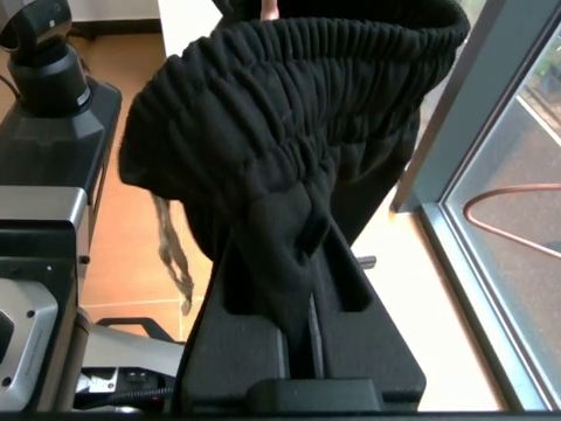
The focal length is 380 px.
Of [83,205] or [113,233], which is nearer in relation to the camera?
[83,205]

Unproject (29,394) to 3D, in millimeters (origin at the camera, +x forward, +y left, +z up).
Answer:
(326, 231, -170)

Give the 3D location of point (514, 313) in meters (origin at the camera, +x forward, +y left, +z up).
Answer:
(1.205, -0.714, -0.317)

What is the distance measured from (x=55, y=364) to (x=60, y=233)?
0.444 feet

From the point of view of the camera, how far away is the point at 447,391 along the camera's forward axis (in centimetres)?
112.9

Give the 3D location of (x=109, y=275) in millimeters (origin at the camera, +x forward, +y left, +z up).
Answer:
(1237, 584, -221)

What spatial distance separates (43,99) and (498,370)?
51.17 inches

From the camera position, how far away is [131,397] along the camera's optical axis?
0.86m

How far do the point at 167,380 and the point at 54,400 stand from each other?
1.781ft

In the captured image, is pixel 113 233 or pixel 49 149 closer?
pixel 49 149

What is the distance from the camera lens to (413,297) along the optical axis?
51.55 inches

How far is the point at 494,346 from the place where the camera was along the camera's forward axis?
1155 millimetres

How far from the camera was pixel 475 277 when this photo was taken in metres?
1.30

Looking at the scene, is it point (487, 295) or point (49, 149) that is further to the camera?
point (487, 295)

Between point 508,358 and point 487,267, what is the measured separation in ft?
0.99

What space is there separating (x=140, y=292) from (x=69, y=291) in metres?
0.89

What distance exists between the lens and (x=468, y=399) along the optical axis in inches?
43.64

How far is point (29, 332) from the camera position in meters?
0.34

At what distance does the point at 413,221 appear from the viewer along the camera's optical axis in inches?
59.10

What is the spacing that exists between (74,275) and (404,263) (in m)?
1.20

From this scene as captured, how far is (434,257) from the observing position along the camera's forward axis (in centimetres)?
139.8
